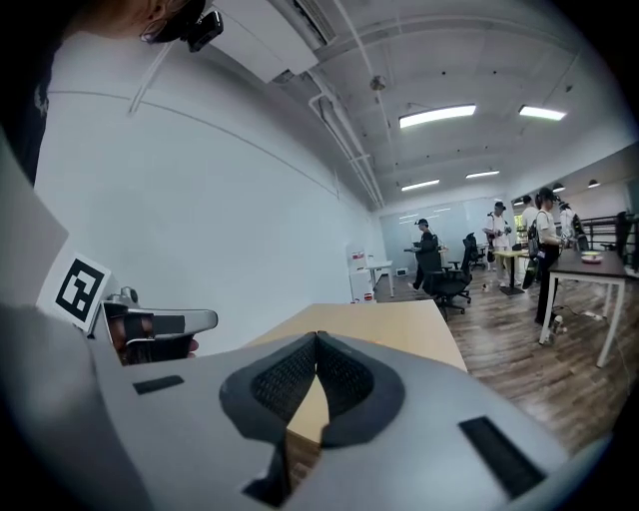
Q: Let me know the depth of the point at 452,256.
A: Its depth is about 380.9 cm.
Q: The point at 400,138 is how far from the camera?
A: Estimated at 261.1 cm.
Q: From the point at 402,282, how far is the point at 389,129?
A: They're about 372.9 cm apart.
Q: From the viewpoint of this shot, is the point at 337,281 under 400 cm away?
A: Yes.
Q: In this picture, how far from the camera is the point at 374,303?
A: About 106.7 cm from the camera.
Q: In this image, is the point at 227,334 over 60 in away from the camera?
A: No.
